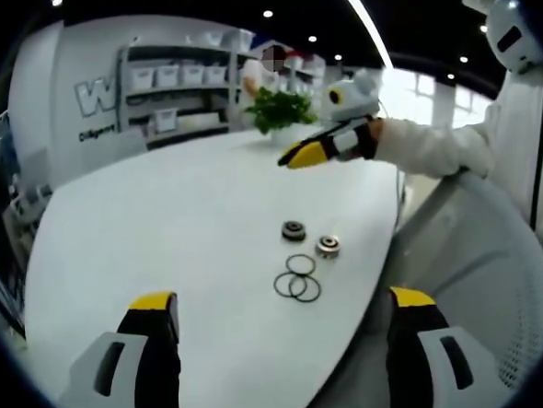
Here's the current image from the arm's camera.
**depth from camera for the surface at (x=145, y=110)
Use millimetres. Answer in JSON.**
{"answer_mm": 1991}

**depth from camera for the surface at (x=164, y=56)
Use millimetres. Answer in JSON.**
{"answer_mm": 1700}

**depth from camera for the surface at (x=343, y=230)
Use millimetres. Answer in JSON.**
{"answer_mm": 358}

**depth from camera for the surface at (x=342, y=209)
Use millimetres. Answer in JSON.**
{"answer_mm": 429}

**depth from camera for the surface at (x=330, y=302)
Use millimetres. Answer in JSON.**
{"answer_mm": 220}

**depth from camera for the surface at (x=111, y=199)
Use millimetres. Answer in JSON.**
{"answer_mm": 440}

